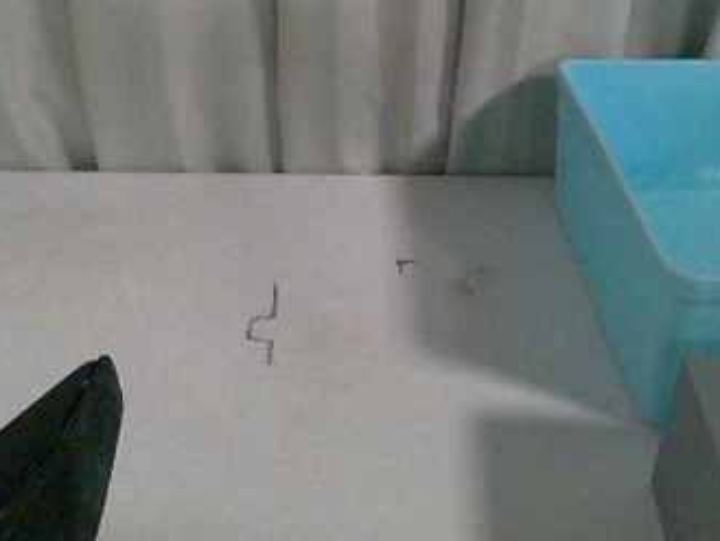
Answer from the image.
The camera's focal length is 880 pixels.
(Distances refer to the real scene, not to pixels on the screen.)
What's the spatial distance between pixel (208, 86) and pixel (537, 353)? 29 cm
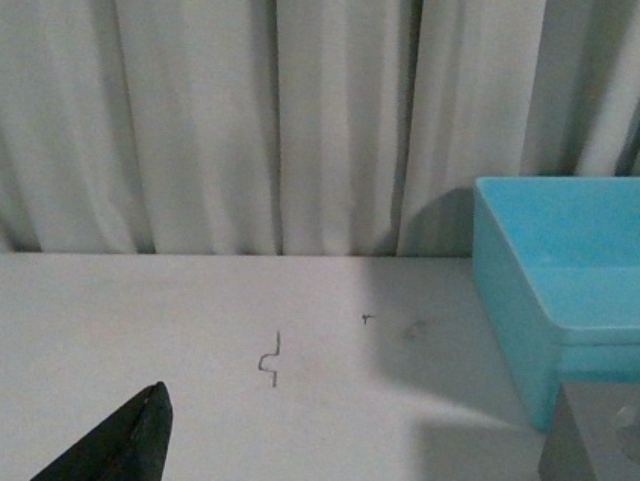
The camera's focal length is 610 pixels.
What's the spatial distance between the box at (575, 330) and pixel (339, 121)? 28 cm
